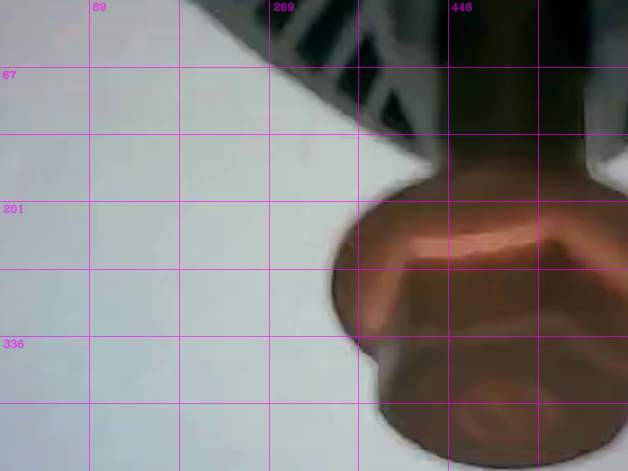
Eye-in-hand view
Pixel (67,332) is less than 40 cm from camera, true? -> Yes
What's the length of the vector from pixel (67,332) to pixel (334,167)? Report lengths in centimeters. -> 9.3 cm
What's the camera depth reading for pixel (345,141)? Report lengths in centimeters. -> 20.2 cm
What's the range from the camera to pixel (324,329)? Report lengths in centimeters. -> 20.5 cm
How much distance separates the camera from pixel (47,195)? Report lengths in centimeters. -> 21.6 cm
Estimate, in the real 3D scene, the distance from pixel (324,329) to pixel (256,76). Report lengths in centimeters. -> 7.2 cm
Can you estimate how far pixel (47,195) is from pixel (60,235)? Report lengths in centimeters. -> 1.2 cm
